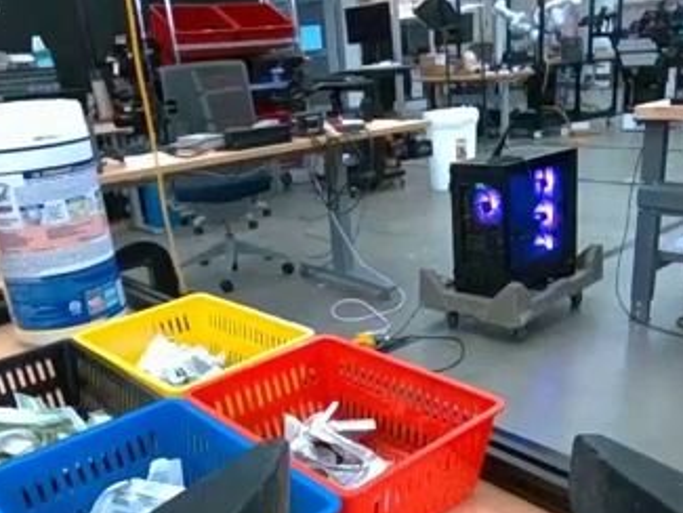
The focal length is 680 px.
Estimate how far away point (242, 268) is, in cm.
415.7
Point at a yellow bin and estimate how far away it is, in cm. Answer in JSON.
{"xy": [198, 320], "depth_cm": 57.1}
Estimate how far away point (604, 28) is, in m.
4.865
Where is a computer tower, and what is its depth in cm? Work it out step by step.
Position in the image: (515, 238)
Endpoints: (513, 150), (513, 280)
Size in pixels = 280 - 150 = 130 px
True size: about 51.9 cm
Depth = focal length * true size / size in pixels = 680 * 51.9 / 130 = 271.5 cm
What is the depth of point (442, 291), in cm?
297.6
